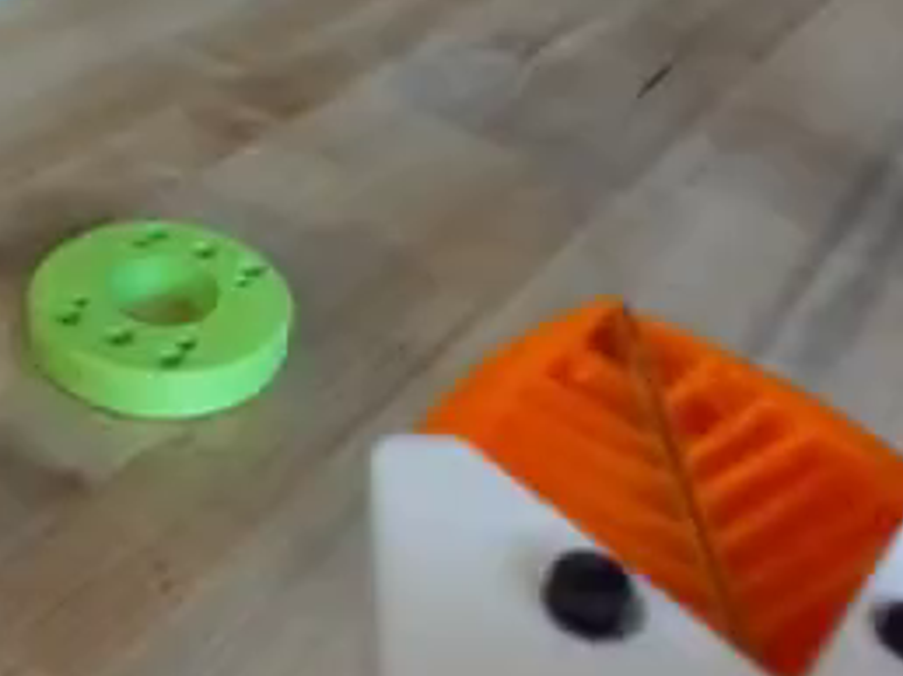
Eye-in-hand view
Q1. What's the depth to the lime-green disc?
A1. 45.3 cm, roughly.

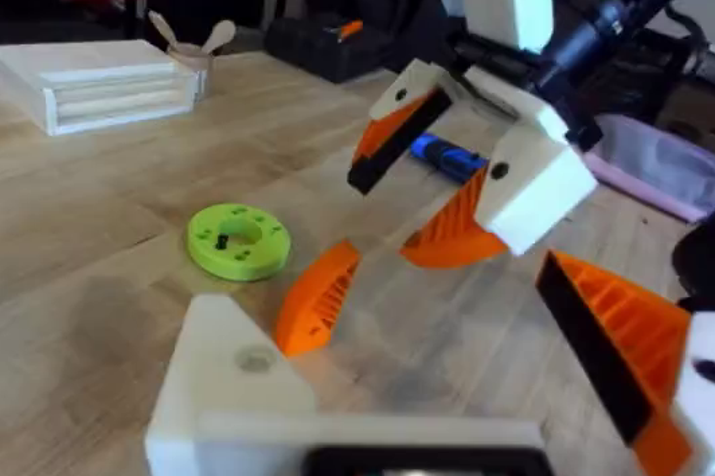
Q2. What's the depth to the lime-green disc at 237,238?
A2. 44.6 cm, roughly.

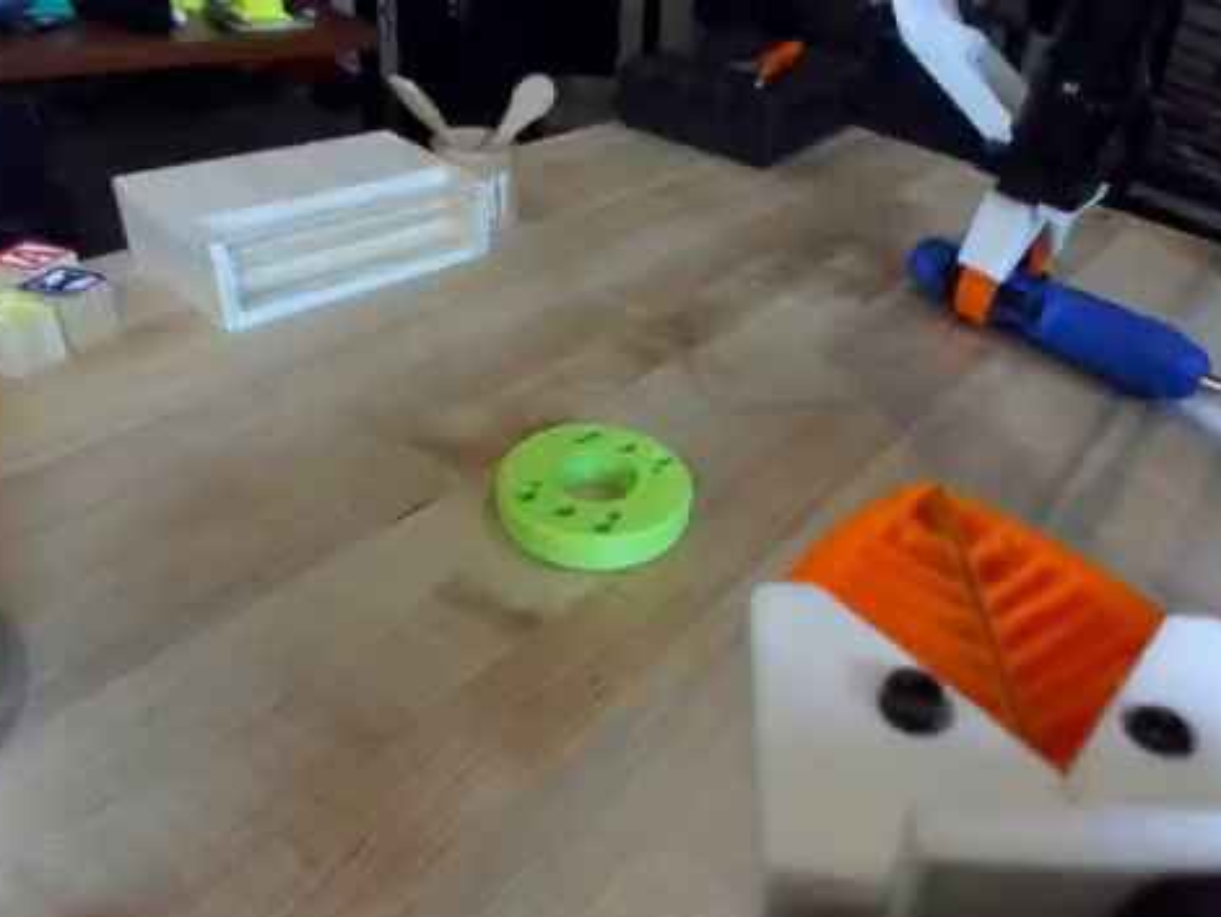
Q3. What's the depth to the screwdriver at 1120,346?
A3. 60.1 cm, roughly.

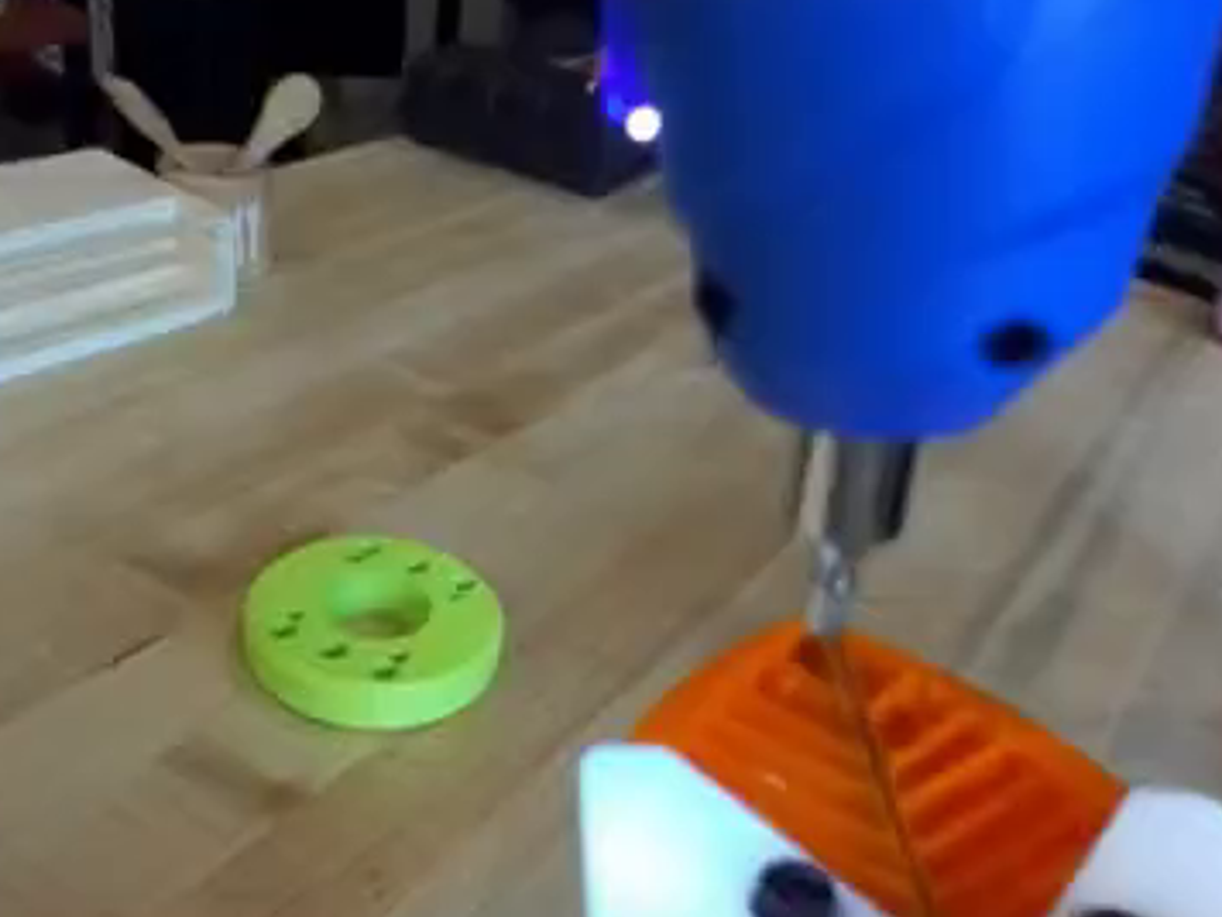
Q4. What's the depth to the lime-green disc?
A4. 45.3 cm, roughly.

